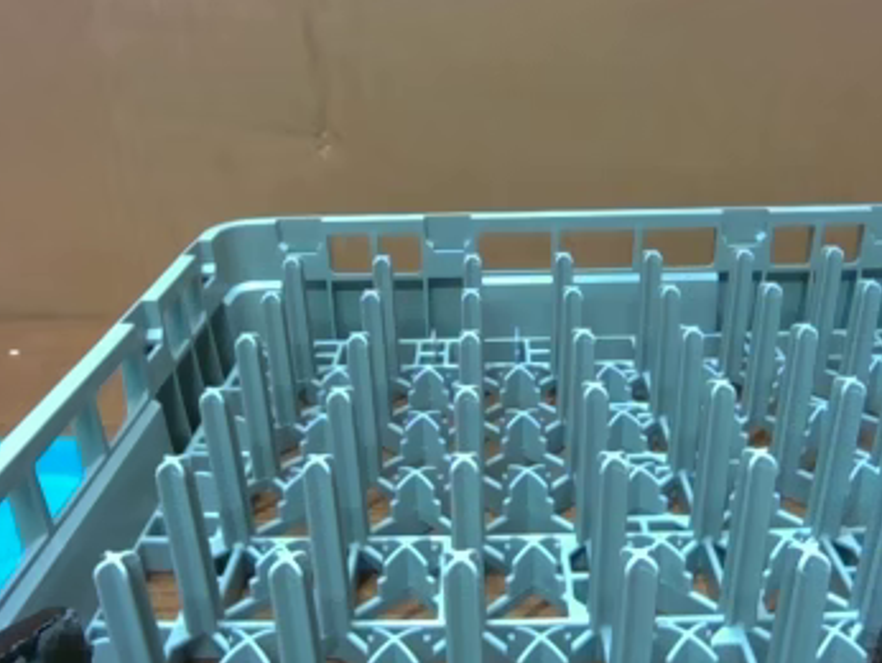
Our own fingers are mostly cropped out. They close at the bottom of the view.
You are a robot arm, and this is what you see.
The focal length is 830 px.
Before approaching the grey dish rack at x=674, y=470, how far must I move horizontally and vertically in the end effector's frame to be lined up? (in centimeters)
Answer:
Right by 9.4 cm, then down by 15.6 cm.
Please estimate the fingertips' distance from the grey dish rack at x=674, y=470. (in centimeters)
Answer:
33.5 cm.
